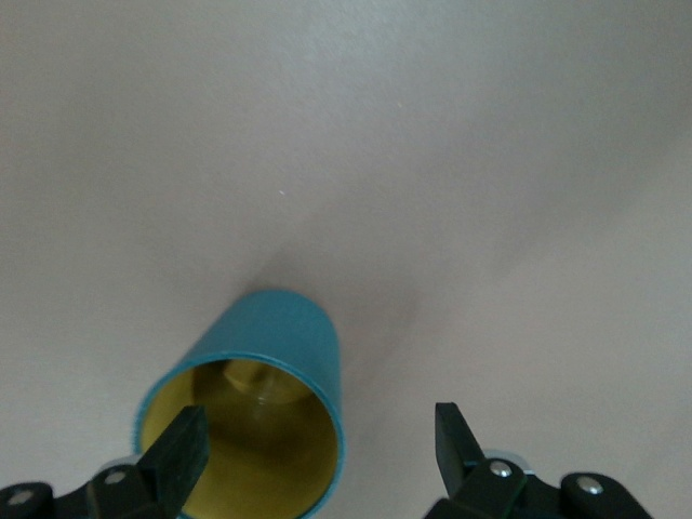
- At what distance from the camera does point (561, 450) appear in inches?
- I'd say 10.7 inches.
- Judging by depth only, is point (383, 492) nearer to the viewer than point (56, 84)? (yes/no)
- No
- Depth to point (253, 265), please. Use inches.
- Depth: 9.6 inches.
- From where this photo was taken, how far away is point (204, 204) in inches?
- Roughly 9.3 inches.
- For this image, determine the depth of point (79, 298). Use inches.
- About 9.8 inches.
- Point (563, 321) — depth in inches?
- Point (563, 321) sits about 9.9 inches away.
